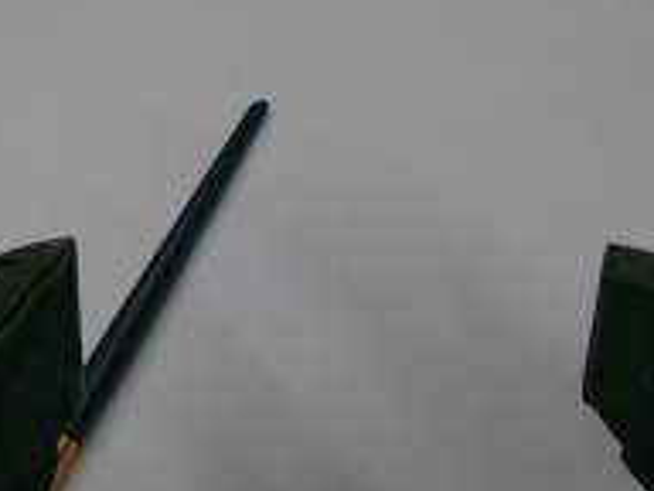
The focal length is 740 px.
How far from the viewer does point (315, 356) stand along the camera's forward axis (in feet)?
0.547

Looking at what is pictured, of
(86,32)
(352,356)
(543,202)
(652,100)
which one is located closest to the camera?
(352,356)

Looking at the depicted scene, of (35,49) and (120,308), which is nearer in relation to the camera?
(120,308)

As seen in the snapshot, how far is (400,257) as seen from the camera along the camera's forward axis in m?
0.184

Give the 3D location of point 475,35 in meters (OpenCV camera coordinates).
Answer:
(0.046, -0.066, 0.235)

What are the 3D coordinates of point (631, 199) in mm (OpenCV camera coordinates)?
(77, -12, 195)

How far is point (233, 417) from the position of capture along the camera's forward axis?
0.158 m

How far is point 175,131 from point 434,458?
115mm

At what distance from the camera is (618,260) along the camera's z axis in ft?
0.325

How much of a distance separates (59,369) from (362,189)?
0.119 m

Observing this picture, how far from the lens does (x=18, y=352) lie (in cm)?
7.7

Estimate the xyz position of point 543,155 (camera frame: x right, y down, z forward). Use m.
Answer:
(0.057, -0.024, 0.204)

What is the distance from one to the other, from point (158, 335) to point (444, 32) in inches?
5.27

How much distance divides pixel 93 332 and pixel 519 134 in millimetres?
125

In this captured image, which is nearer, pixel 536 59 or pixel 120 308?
pixel 120 308

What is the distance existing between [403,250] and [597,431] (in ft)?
0.192

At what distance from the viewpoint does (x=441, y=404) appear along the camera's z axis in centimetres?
16.0

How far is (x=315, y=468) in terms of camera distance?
152 mm

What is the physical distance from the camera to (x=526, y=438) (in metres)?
0.156

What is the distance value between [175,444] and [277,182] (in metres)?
0.076

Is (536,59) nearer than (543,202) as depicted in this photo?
No

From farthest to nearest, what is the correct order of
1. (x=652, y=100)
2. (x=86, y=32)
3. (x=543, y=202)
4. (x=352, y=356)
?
(x=86, y=32)
(x=652, y=100)
(x=543, y=202)
(x=352, y=356)

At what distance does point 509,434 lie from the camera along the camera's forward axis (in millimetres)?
156
